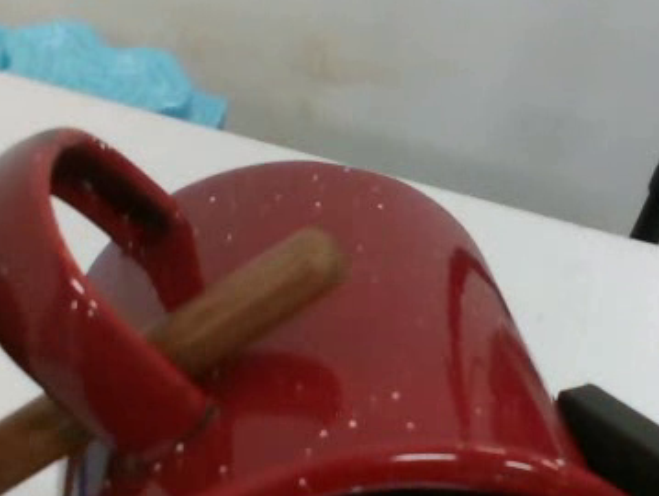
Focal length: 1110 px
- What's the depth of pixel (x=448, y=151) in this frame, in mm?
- 1143 millimeters
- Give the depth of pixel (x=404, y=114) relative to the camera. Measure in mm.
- 1119 millimeters
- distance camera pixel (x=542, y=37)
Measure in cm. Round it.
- 102 centimeters
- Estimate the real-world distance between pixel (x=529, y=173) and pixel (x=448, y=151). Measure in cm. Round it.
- 9 centimeters
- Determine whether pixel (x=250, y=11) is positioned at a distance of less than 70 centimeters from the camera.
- Nope
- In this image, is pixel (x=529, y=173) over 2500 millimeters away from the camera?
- Nope
